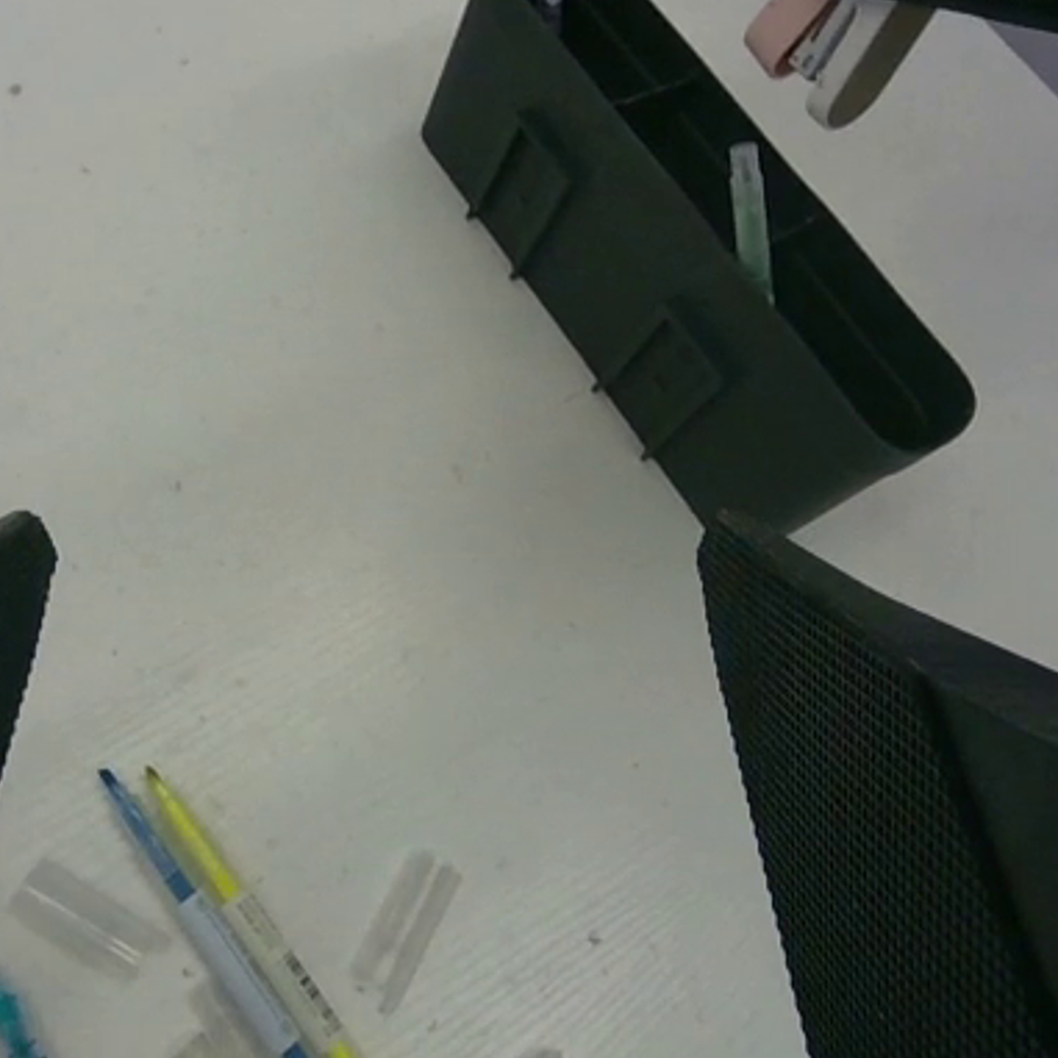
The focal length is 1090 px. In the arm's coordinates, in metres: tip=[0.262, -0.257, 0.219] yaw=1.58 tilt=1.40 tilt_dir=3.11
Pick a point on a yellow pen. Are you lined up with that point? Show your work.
Yellow pen: pixel (323, 1028)
Where the gripper would land if lowered vertically: (217, 851)
Offset right in the picture: about 0.035 m
Offset up in the picture: about -0.045 m
Picture right, in the arm's axes = (cos(yaw), sin(yaw)) = (cos(1.58), sin(1.58)) = (-0.009, 1.000)
Picture up, in the arm's axes = (-sin(yaw), cos(yaw)) = (-1.000, -0.009)
Move = offset right * picture right + offset up * picture up = 0.035 * (-0.009, 1.000) + (-0.045) * (-1.000, -0.009) = (0.045, 0.035) m
Goal = tip + move = (0.262, -0.257) + (0.045, 0.035) = (0.307, -0.222) m
Length of the move = sqrt(0.045^2 + 0.035^2) = 0.057 m
Lined up (within 0.02 m)? 0.057 >= 0.02, so no
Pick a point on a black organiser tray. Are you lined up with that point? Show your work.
Black organiser tray: pixel (581, 131)
Where the gripper would land if lowered vertically: (217, 851)
Offset right in the picture: about 0.098 m
Offset up in the picture: about 0.230 m
Picture right, in the arm's axes = (cos(yaw), sin(yaw)) = (cos(1.58), sin(1.58)) = (-0.009, 1.000)
Picture up, in the arm's axes = (-sin(yaw), cos(yaw)) = (-1.000, -0.009)
Move = offset right * picture right + offset up * picture up = 0.098 * (-0.009, 1.000) + 0.230 * (-1.000, -0.009) = (-0.231, 0.096) m
Goal = tip + move = (0.262, -0.257) + (-0.231, 0.096) = (0.031, -0.161) m
Length of the move = sqrt((-0.231)^2 + 0.096^2) = 0.250 m
Lined up (within 0.02 m)? 0.250 >= 0.02, so no
